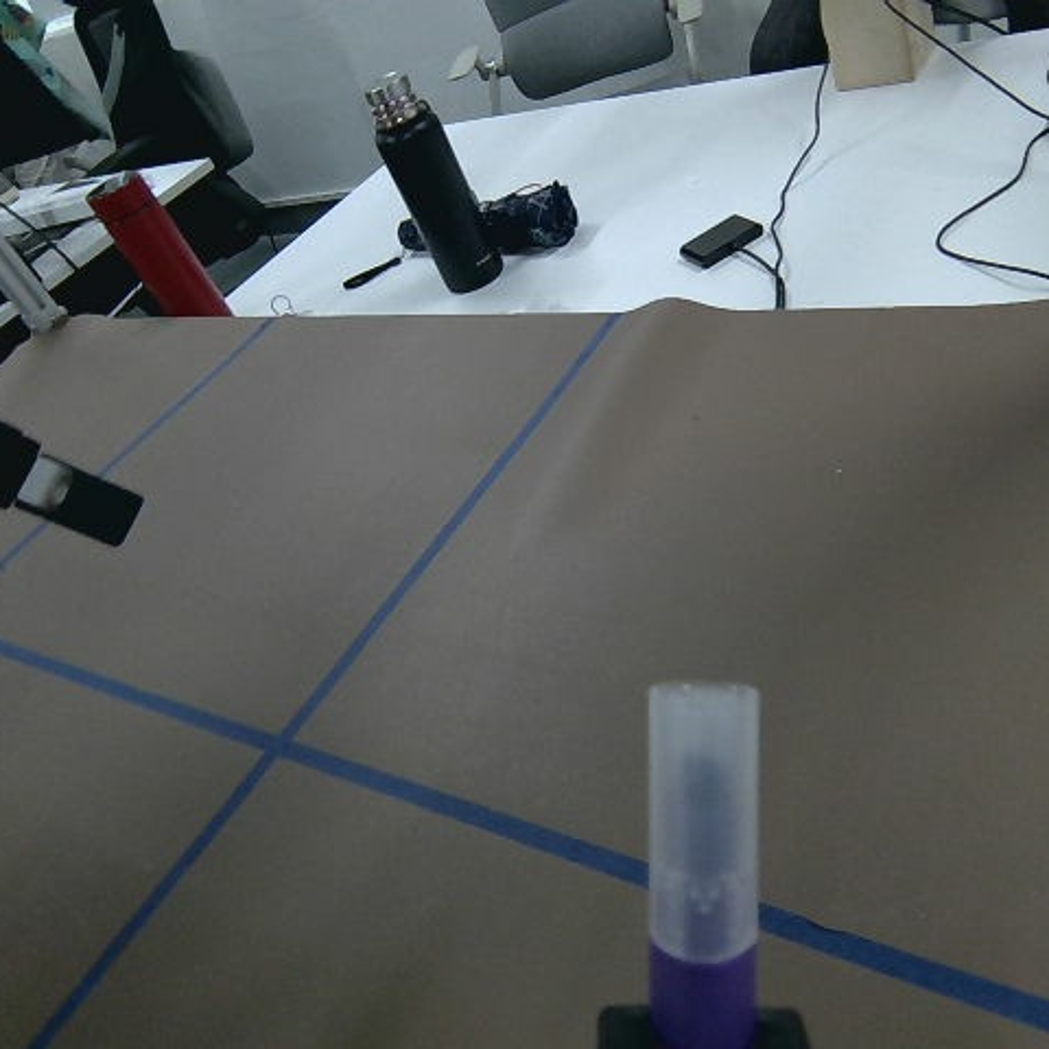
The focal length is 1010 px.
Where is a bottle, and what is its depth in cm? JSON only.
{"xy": [411, 143], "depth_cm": 102.0}
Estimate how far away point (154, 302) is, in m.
1.170
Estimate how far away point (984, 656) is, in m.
0.432
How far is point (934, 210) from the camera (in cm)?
92.0
